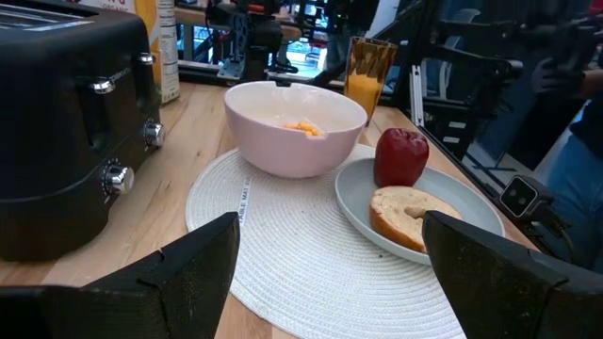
(1) Give me the depth of the bagel at (413, 212). In centimeters, please.
Solution: Roughly 34.8 centimetres
(2) Give me the depth of point (226, 130). In centimeters, please.
Solution: Roughly 51.2 centimetres
(3) Give me the depth of the apple at (401, 156). In centimeters, please.
Solution: Roughly 37.1 centimetres
(4) Give me the depth of point (258, 262). In centimeters, please.
Solution: Roughly 28.0 centimetres
(5) Give me the depth of point (122, 197). In centimeters, please.
Solution: Roughly 32.9 centimetres
